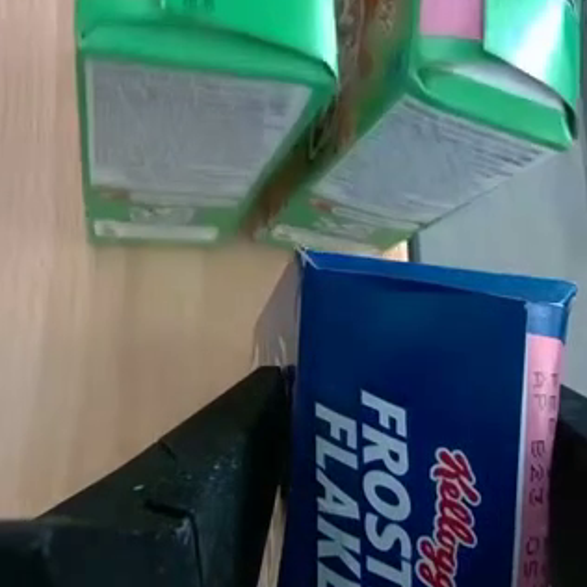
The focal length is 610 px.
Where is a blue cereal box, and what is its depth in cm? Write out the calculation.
Pixel: (420, 344)
Opposite edges: (291, 442), (549, 465)
Size in the image = √((549 - 291)² + (465 - 442)²) = 259 px
Physical size ≈ 3.4 cm
Depth = focal length · physical size / size in the image = 610 · 3.4 / 259 = 8.0 cm
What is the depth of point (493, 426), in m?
0.08
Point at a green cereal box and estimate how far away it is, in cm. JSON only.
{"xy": [450, 114], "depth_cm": 11.7}
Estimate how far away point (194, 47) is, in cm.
9.4
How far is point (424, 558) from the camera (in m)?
0.08
